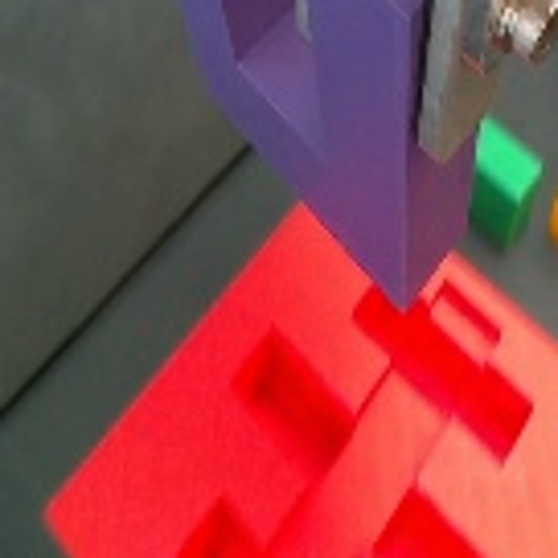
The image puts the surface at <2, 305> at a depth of 16.6 inches.
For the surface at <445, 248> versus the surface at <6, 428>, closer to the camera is the surface at <445, 248>.
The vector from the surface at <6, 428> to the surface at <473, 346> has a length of 11.4 inches.
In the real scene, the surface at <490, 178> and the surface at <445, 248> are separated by 9.5 inches, point to point.
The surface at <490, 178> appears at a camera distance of 16.4 inches.
